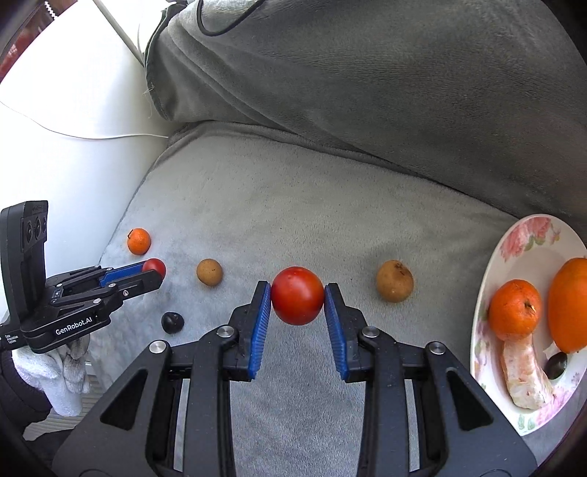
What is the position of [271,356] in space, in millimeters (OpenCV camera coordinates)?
(-19, 101, 161)

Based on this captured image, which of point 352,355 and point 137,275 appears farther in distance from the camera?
point 137,275

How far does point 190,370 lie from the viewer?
0.199 ft

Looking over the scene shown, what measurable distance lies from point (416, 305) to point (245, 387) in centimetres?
15.3

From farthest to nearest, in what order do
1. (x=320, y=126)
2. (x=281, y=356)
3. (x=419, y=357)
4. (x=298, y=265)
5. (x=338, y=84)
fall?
(x=320, y=126) > (x=298, y=265) > (x=281, y=356) > (x=338, y=84) > (x=419, y=357)

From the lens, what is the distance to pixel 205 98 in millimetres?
256

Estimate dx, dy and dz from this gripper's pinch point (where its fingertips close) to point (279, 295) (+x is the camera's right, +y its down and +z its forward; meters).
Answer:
(-0.009, -0.004, -0.018)

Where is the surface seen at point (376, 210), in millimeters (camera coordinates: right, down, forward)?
(71, -18, 187)

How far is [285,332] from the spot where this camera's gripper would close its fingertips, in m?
0.058

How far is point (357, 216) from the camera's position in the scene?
191 millimetres

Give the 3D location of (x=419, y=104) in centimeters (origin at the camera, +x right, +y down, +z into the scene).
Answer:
(8.1, -8.3, 11.5)

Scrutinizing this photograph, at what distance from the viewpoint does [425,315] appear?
139mm

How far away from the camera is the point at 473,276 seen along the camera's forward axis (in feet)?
0.445

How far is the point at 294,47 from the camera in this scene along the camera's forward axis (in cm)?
11.7

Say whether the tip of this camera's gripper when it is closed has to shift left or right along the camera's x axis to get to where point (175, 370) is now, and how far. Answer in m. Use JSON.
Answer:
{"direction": "left", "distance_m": 0.042}

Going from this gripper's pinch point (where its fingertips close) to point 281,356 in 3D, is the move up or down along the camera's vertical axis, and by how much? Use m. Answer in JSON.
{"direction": "down", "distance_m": 0.063}

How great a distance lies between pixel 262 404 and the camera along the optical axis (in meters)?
0.144

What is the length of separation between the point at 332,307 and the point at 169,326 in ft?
0.584

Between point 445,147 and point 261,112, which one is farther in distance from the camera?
point 261,112

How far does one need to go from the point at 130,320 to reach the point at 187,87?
326 mm

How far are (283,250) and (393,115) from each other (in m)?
0.144

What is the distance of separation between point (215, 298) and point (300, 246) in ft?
0.312

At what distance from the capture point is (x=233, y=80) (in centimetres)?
18.9

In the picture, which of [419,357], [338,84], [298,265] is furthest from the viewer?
[298,265]

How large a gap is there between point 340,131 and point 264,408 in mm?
256

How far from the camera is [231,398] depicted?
150 millimetres

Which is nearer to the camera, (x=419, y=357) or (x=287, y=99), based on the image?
(x=419, y=357)
